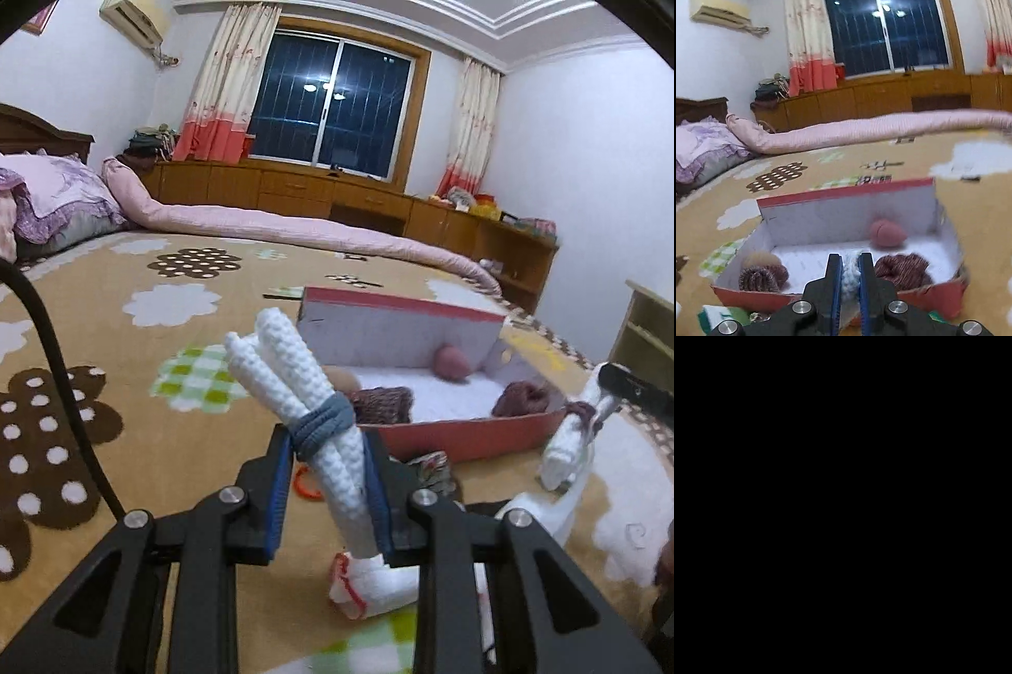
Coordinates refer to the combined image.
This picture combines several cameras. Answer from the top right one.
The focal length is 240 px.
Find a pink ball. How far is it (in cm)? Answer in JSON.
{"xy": [886, 234], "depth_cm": 31.8}
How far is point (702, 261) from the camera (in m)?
0.383
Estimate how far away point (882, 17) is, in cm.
220.5
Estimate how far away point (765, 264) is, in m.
0.293
